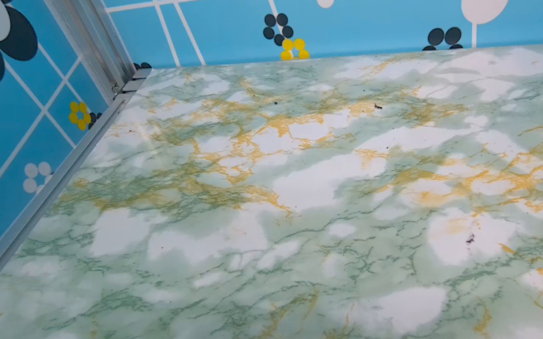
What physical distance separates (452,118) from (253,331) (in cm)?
23.4

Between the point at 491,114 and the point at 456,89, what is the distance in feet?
0.156

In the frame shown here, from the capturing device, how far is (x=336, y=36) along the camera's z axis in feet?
1.387

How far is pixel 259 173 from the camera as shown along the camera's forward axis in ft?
0.916

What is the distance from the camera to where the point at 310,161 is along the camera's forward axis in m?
0.277

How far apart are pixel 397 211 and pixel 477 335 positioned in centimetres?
8.9

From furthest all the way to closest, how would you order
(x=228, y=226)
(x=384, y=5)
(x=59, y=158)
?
(x=59, y=158), (x=384, y=5), (x=228, y=226)

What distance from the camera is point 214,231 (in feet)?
0.810

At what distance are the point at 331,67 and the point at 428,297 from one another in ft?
0.901

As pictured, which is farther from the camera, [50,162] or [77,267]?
[50,162]

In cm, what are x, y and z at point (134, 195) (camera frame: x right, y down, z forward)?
(-10.6, 2.0, 29.3)

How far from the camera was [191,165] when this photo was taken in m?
0.305

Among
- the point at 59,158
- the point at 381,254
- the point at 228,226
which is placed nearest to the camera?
the point at 381,254

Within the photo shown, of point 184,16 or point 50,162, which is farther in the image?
point 184,16

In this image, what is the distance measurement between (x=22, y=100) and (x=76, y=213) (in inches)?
6.56

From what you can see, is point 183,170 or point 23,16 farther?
point 23,16

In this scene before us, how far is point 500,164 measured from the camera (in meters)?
0.230

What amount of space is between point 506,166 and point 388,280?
5.29 inches

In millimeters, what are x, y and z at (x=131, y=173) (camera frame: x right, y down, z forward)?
(-115, 4, 313)

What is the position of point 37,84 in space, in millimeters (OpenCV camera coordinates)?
(-239, -82, 406)

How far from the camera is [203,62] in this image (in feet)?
1.566

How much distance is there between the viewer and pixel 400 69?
351mm

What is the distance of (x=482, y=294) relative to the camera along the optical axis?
0.552 feet
